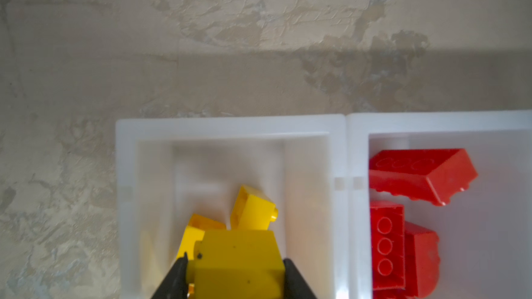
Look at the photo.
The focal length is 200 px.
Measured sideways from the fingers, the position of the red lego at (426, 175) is 12.0 centimetres right.
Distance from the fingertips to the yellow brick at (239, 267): 1.6 centimetres.
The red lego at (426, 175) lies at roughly 12.9 centimetres from the camera.
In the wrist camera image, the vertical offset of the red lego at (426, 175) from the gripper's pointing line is 2.0 centimetres up.
